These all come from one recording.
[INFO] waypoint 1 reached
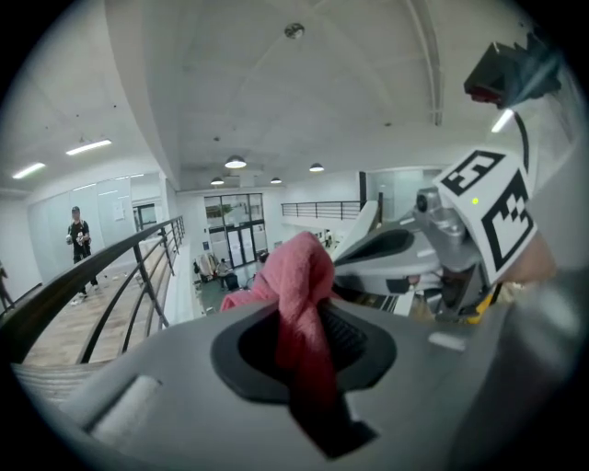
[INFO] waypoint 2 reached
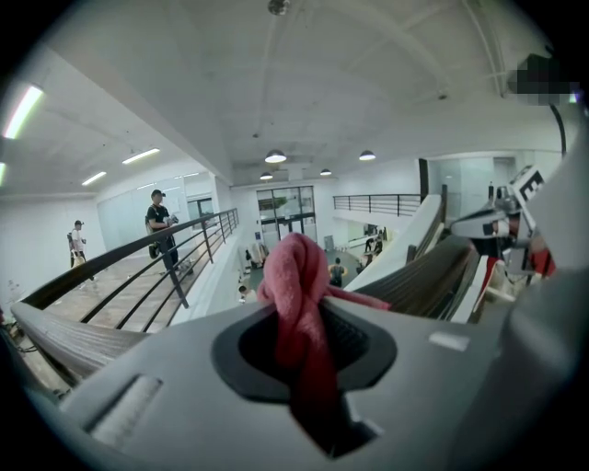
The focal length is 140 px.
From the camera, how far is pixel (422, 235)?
2.55 meters

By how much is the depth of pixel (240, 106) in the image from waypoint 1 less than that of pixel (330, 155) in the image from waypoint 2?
3.93 meters

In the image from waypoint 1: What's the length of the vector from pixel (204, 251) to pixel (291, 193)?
5.81 meters

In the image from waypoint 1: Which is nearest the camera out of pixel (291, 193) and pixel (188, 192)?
pixel (188, 192)

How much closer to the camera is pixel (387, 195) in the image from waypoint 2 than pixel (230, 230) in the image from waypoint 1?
2.51 meters

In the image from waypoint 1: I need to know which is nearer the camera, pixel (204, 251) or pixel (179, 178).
pixel (179, 178)

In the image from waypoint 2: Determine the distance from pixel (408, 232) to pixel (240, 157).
6.49 meters

